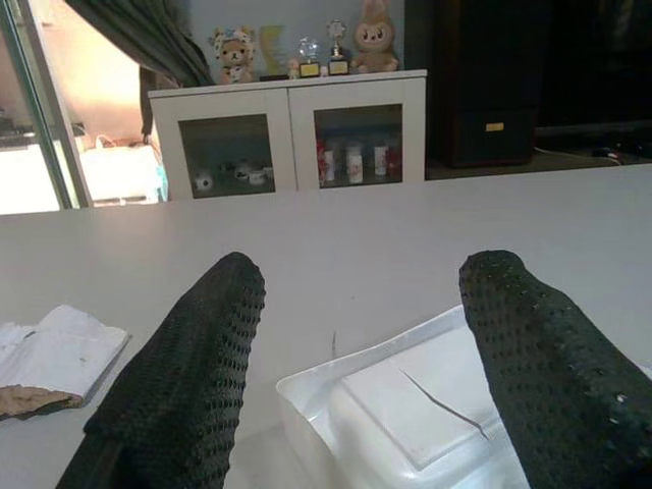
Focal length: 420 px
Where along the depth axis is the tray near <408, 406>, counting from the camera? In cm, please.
18.3 centimeters
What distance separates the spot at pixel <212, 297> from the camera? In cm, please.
7.5 centimeters
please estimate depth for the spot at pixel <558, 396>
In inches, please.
2.5 inches
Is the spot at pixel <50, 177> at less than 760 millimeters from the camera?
No
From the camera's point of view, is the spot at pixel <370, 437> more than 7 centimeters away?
Yes
